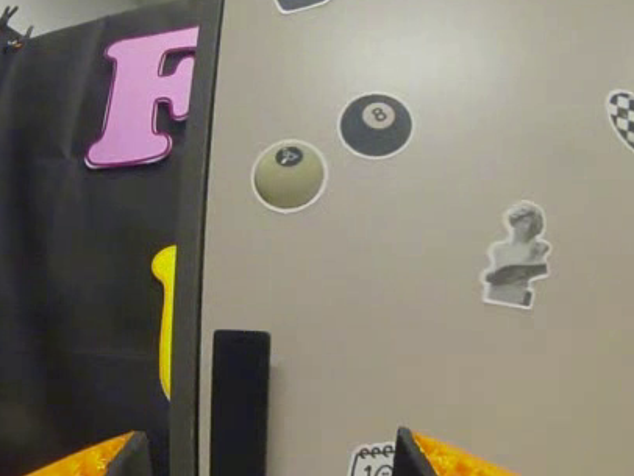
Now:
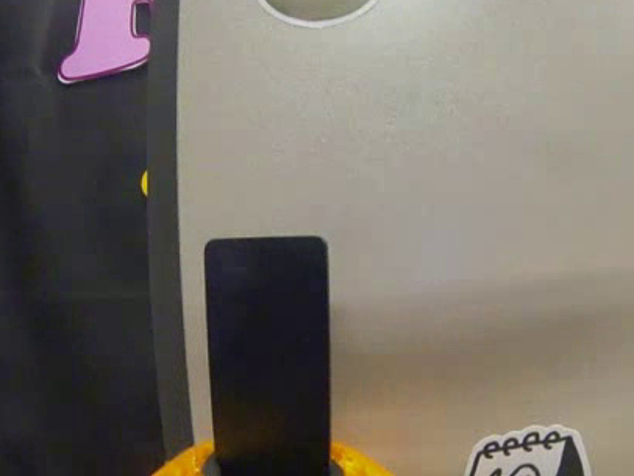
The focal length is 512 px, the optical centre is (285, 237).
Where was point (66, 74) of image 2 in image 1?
[92, 159]
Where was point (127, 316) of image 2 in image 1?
[128, 374]
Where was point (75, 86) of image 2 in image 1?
[99, 172]
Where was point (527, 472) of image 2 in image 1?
[386, 470]
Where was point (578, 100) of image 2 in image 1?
[433, 260]
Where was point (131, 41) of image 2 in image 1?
[151, 137]
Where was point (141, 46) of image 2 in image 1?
[159, 143]
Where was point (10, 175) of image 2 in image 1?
[35, 243]
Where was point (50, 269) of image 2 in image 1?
[65, 328]
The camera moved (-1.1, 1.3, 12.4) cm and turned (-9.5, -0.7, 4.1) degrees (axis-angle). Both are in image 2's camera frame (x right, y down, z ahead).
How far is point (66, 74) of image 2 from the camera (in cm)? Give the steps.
In image 1: (92, 159)
Lens distortion: too large to triangulate
Depth ≈ 70.8 cm
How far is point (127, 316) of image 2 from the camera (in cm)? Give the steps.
In image 1: (128, 374)
Lens distortion: too large to triangulate
Depth ≈ 62.7 cm
